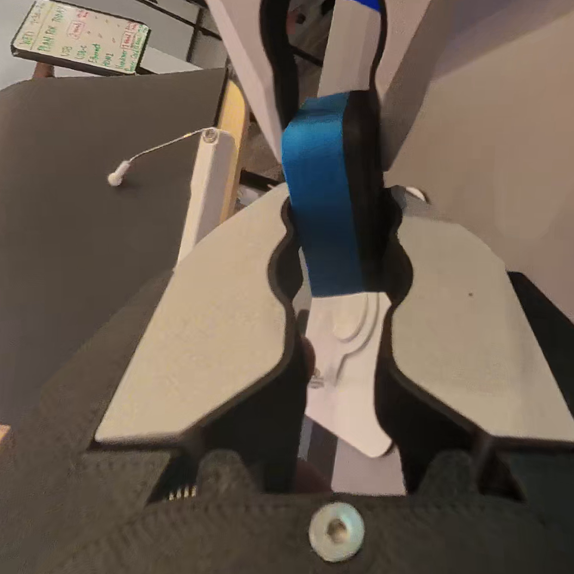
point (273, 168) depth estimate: 277.5 centimetres
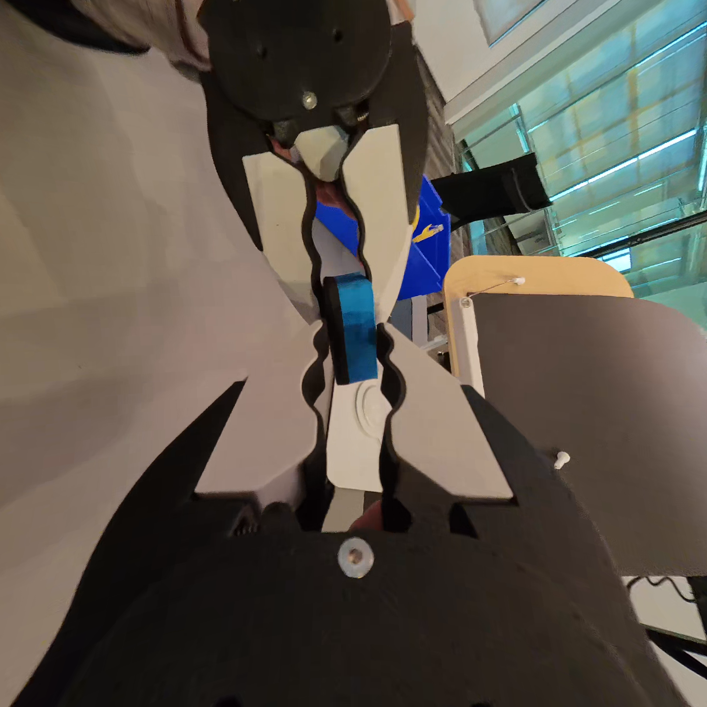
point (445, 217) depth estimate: 61.5 centimetres
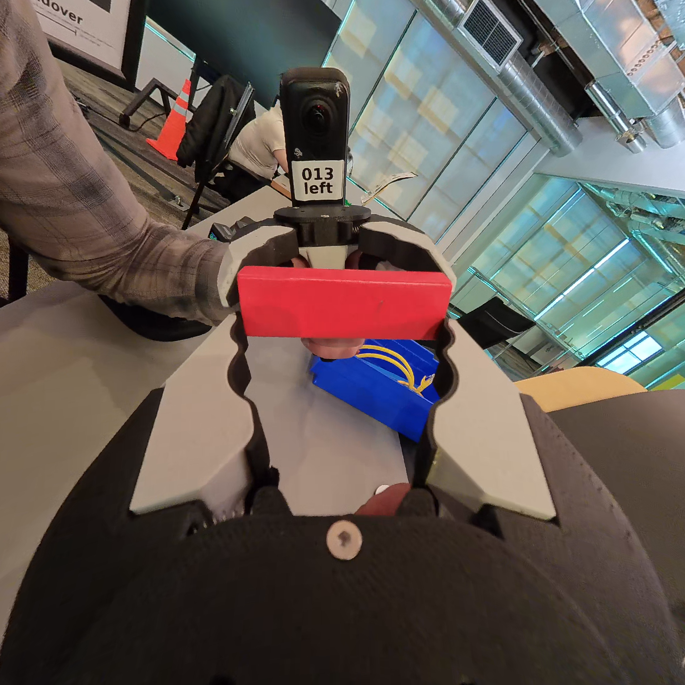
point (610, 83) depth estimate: 255.6 centimetres
